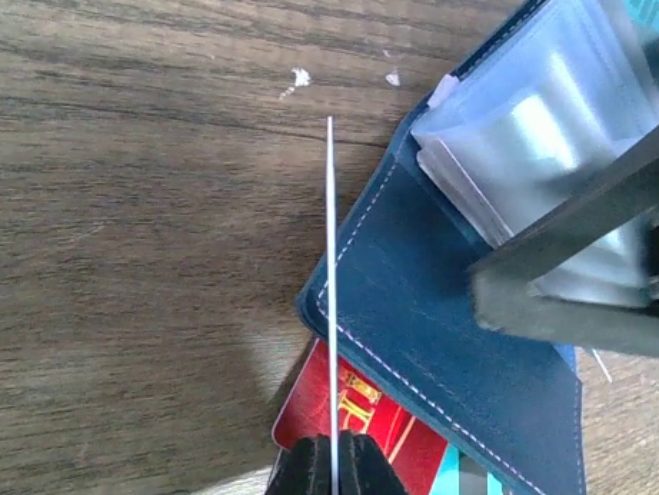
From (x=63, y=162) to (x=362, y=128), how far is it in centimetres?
8.1

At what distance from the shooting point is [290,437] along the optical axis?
0.14 metres

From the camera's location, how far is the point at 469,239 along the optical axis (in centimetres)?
16.7

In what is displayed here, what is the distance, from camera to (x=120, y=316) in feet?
0.40

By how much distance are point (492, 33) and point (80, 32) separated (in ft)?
0.43

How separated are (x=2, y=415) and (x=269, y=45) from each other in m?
0.11

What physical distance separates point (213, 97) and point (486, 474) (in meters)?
0.14

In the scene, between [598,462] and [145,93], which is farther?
[598,462]

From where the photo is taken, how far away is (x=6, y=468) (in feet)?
0.35

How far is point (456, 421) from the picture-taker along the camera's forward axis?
134mm

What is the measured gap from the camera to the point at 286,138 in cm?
14.9

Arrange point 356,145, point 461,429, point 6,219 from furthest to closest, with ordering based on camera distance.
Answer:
point 356,145
point 461,429
point 6,219

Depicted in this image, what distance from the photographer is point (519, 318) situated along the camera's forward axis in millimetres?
133

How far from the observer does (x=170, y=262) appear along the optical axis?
129mm

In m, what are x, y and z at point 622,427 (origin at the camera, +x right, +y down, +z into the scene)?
(0.115, 0.071, 0.216)

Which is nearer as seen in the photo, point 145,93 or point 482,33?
point 145,93

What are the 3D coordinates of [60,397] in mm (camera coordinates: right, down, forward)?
(-55, 31, 113)

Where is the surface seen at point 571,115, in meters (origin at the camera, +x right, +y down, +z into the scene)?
(0.069, -0.038, 0.159)

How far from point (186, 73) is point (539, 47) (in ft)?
0.32

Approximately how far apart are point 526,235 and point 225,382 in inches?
3.12

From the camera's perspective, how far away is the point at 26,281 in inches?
4.42

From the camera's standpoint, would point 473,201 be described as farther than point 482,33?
No

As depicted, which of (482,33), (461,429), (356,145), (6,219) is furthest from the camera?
(482,33)
